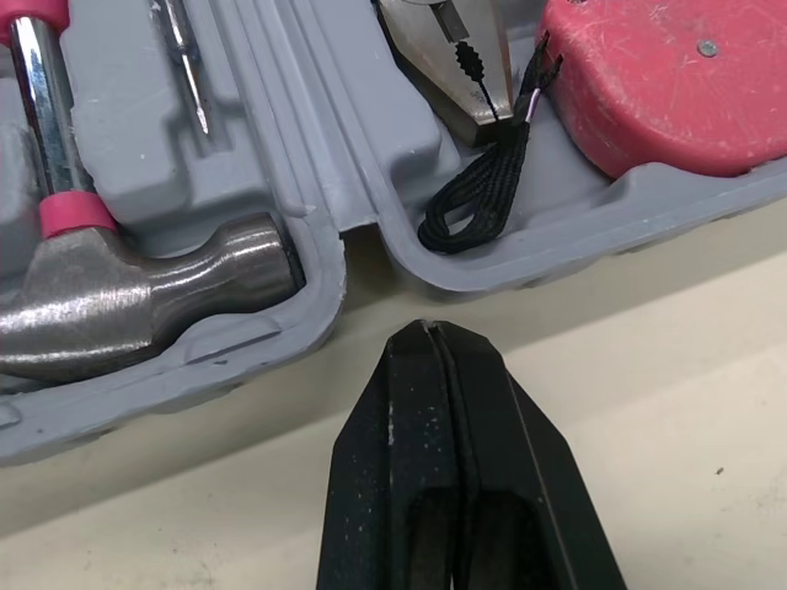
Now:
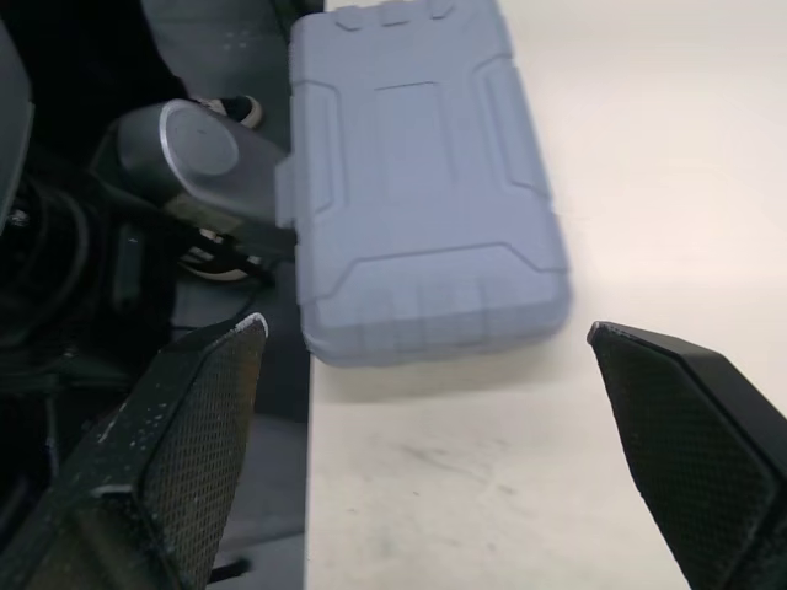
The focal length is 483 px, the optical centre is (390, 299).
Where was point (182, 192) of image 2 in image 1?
out of view
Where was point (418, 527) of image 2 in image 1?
out of view
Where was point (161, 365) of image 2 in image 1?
on the gripper
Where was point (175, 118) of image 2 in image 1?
out of view
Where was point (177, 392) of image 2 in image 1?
on the gripper
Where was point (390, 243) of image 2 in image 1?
out of view
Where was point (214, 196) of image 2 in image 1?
out of view
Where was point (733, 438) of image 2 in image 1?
on the gripper
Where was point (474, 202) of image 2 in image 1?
out of view
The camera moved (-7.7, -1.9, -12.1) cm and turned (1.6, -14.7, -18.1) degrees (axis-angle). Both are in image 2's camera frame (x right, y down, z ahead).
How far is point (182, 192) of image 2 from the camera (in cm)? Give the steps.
Match in image 1: out of view, so can't triangulate
Estimated depth ≈ 35.4 cm
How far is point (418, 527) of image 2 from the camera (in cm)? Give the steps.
Match in image 1: out of view, so can't triangulate
Estimated depth ≈ 20.7 cm
